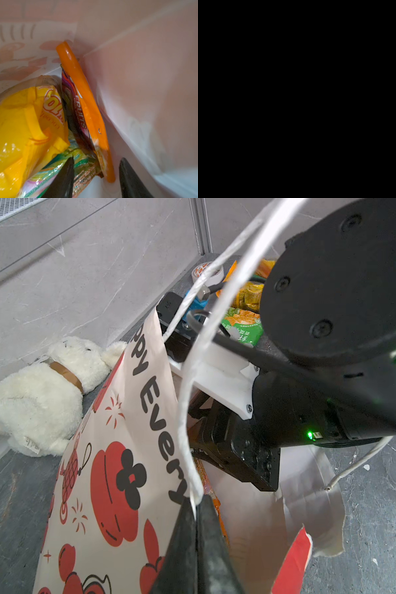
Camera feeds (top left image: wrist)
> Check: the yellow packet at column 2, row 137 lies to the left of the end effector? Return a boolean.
True
